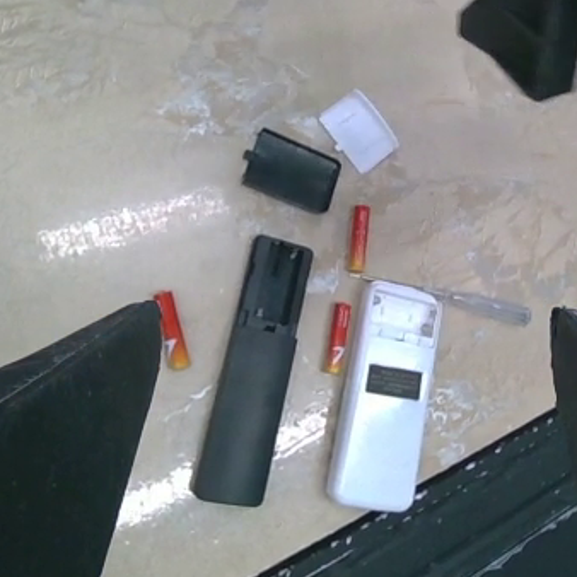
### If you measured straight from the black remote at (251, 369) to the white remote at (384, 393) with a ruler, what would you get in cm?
8.2

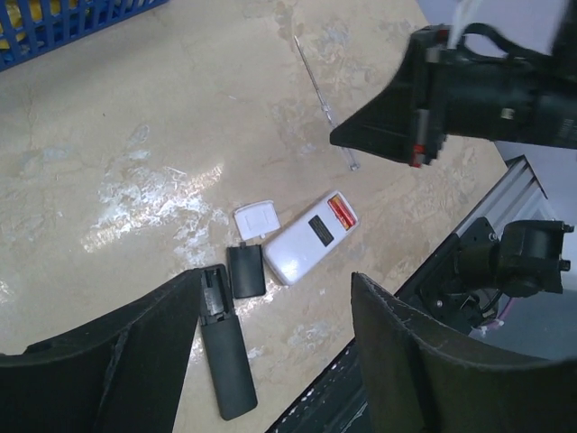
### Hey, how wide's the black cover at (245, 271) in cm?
3.9

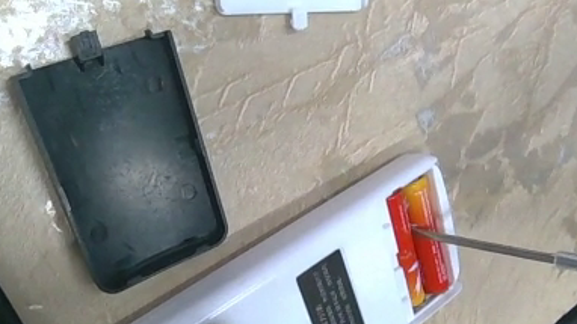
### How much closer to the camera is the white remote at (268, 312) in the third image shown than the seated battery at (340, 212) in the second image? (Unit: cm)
27.7

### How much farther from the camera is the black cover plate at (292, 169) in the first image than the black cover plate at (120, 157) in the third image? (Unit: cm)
26.7

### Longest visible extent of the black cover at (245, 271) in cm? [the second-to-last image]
6.0

